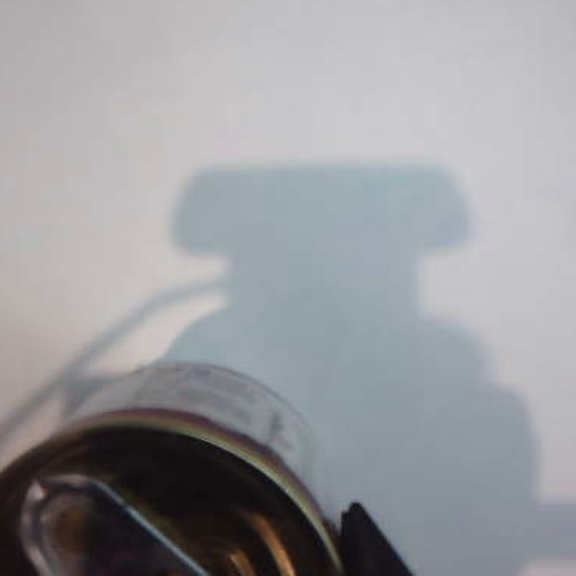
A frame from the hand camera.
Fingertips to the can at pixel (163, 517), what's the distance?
0.9 cm
